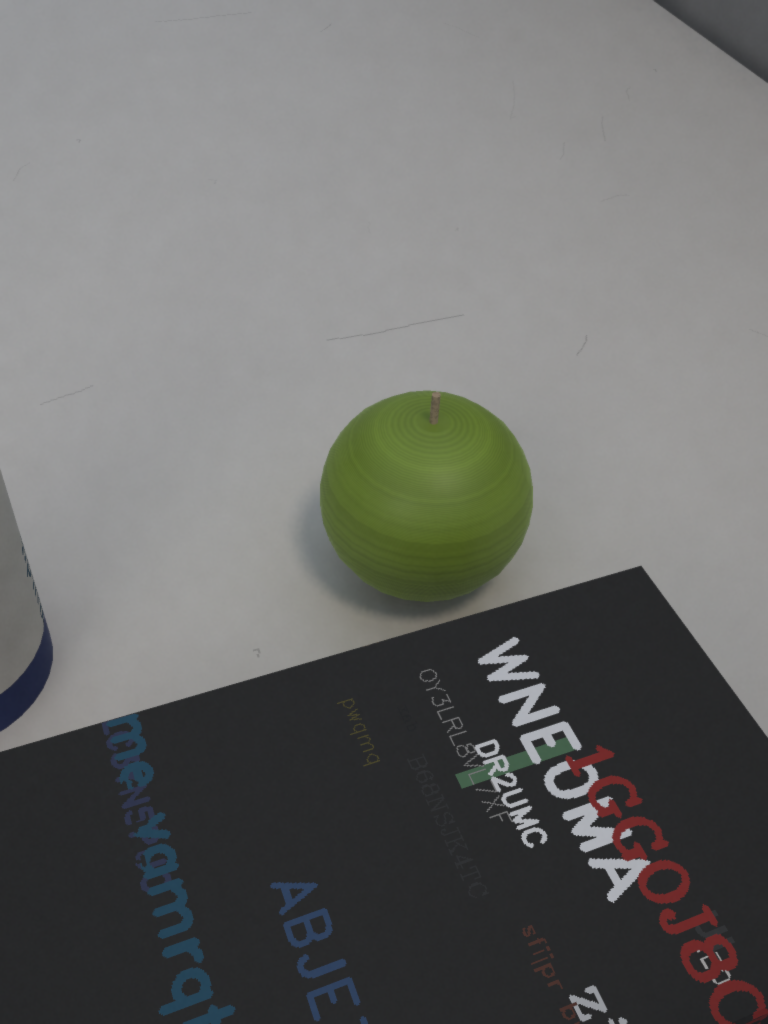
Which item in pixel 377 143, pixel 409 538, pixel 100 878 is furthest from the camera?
pixel 377 143

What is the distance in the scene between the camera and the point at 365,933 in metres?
0.20

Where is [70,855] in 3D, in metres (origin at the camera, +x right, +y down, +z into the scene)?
(-0.062, 0.068, 0.206)

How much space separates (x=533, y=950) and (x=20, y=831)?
0.338 ft

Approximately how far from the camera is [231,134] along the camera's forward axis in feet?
1.81

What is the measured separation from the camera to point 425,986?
0.19 meters

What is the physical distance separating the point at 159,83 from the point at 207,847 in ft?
1.64

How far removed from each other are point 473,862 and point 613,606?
0.08 meters

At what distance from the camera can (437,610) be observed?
334 millimetres

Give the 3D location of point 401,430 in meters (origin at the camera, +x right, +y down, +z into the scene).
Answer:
(0.005, -0.024, 0.303)

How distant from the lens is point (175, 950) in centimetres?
19.4

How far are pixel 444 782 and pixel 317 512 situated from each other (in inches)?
6.16

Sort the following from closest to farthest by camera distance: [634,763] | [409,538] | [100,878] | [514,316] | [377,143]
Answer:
[100,878]
[634,763]
[409,538]
[514,316]
[377,143]

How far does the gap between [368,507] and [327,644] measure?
50 millimetres

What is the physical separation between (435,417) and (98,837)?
149 mm

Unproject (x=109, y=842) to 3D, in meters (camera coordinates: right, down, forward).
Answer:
(-0.055, 0.066, 0.208)

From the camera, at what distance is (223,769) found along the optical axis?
220 millimetres

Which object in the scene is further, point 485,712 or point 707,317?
point 707,317

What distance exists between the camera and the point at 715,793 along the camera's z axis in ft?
0.73

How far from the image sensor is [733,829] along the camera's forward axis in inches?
8.49

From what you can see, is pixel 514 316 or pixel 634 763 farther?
pixel 514 316

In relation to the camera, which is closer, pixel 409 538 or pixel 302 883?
pixel 302 883

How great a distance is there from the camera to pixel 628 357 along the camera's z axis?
0.43 meters
